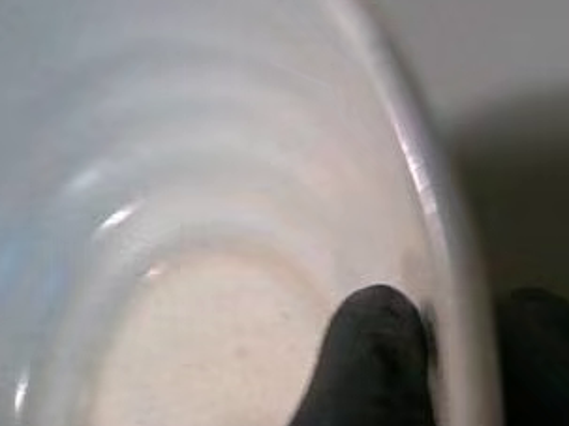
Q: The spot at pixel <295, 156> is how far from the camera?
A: 125 mm
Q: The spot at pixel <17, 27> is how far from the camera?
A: 149 mm
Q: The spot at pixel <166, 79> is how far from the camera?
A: 141 mm
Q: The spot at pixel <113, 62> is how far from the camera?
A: 146 mm
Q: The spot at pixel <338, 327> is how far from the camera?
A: 81 mm
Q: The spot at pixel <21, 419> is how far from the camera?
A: 165 mm
